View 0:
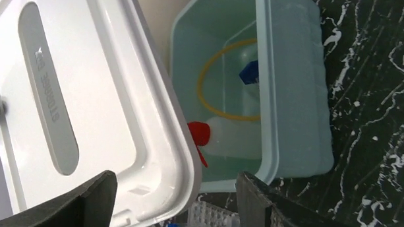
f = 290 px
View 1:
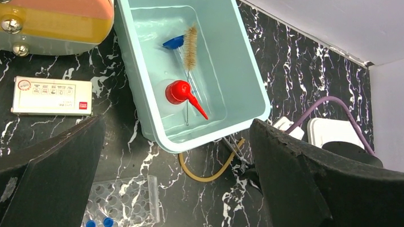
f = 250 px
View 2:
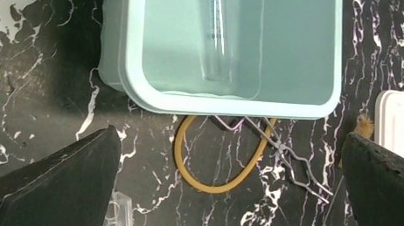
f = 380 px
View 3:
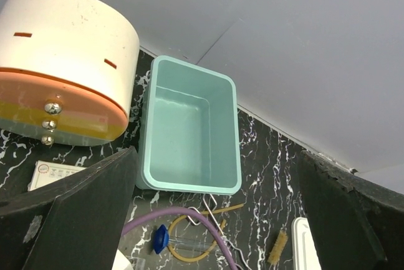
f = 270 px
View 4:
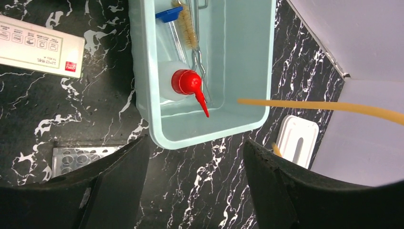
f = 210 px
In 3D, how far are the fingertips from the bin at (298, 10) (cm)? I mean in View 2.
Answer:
27.2
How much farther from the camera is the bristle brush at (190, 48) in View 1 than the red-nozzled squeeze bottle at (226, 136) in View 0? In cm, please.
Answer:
6.4
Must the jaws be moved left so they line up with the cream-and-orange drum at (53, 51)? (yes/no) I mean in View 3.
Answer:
Yes.
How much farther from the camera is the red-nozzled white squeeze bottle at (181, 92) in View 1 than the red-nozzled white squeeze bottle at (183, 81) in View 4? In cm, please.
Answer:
9.1
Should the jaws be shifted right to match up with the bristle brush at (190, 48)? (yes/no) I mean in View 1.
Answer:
Yes.
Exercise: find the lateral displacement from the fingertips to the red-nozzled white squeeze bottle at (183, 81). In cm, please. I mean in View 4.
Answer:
left: 1.6
